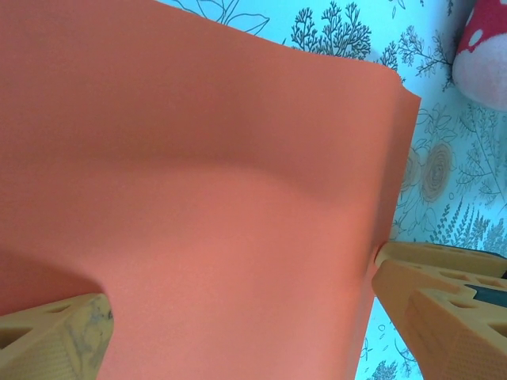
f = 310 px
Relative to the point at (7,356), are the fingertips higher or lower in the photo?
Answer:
Higher
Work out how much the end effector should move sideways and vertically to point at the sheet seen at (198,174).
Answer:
Left: 1.9 cm / up: 3.2 cm
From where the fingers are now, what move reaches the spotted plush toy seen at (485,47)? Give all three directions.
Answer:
Right: 10.9 cm / up: 7.0 cm / forward: 9.3 cm
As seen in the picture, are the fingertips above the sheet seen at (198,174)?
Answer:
No
